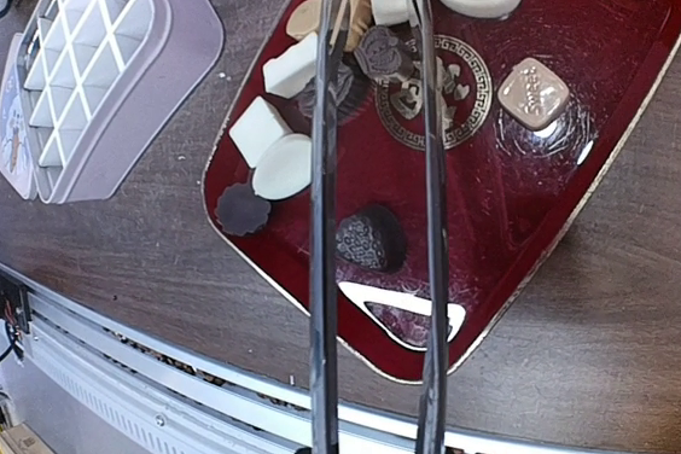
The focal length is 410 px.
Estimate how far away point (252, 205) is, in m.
0.20
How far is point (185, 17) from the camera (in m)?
0.19
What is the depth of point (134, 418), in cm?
31.8
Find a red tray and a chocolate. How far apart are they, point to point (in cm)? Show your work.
Red tray: at (519, 182), depth: about 16.7 cm
Chocolate: at (371, 242), depth: about 18.1 cm
Offset in the image plane: about 6.9 cm
Depth offset = 18.1 - 16.7 = 1.4 cm
Straight-line distance = sqrt(offset in the image plane^2 + depth offset^2) = sqrt(6.9^2 + 1.4^2) = 7.0 cm
